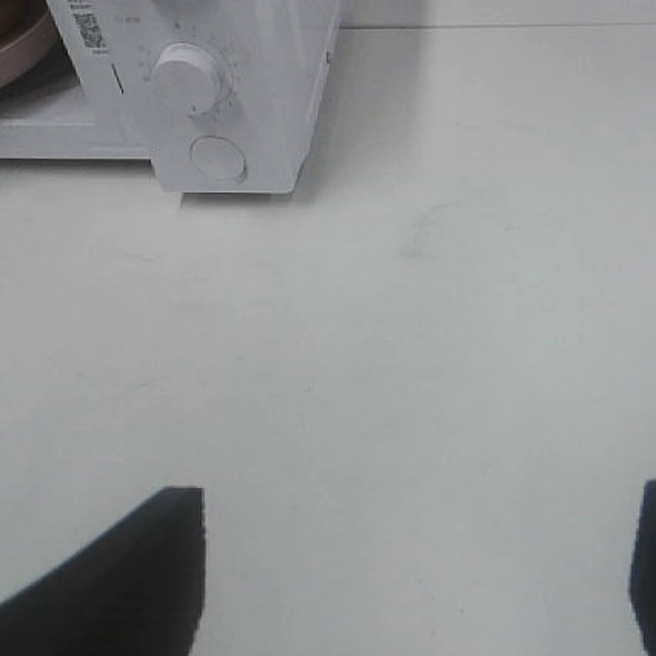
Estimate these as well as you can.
how much sideways and how much vertical for the gripper to target the round button located at x=188, y=76
Answer:
left by 0.121 m / up by 0.056 m
how far forward along the gripper's axis is the round button located at x=188, y=76 relative to the finger tips
Answer:
0.357 m
